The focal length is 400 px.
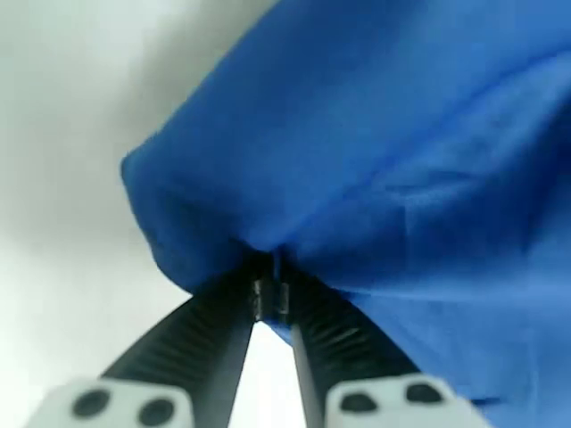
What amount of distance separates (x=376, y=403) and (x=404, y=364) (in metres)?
0.015

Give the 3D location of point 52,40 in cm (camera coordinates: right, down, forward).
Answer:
(-6.1, -4.3, 10.1)

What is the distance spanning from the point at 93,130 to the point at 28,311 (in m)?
0.079

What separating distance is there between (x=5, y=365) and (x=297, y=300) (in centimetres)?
13.1

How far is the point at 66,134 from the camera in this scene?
11.2cm

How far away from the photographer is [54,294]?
0.141 metres

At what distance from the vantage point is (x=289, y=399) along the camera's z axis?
163 mm

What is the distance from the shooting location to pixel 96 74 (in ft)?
0.340

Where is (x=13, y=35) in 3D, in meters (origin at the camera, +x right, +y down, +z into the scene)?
(-0.071, -0.045, 0.101)

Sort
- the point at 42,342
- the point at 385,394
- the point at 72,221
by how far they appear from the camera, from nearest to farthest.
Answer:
the point at 385,394
the point at 72,221
the point at 42,342

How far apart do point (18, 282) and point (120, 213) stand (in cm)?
4.9

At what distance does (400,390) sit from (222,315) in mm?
47

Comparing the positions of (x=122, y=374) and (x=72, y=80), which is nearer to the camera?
(x=122, y=374)

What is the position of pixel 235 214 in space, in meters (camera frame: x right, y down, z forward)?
(-0.018, 0.000, 0.122)

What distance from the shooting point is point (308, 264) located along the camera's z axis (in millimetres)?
134

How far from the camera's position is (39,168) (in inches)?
4.65

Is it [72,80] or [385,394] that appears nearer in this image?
[385,394]

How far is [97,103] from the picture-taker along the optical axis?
107 millimetres

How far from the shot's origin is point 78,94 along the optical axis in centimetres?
10.6

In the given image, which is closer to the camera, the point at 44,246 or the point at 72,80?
the point at 72,80

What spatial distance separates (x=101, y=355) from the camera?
154mm

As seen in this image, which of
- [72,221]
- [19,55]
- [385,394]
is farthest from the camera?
[72,221]

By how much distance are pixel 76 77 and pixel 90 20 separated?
0.050 feet
